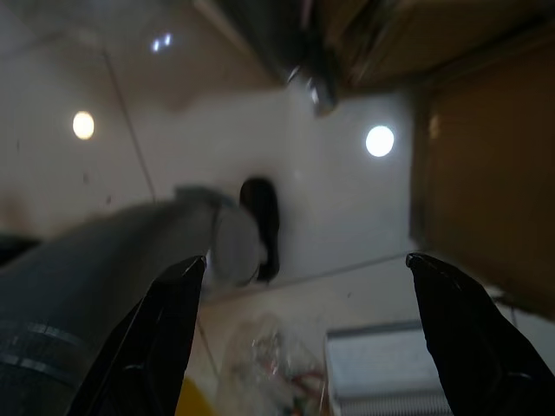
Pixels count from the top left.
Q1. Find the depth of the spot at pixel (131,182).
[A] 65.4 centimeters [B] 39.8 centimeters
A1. A

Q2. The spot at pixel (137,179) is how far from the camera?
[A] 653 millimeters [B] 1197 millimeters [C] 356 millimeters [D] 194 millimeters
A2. A

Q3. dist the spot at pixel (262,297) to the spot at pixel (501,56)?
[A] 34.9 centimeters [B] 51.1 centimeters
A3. B

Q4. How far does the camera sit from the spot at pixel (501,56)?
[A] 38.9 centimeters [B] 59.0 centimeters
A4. A

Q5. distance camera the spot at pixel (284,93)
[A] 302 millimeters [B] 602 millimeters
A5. B

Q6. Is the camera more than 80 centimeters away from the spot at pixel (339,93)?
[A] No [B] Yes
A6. A

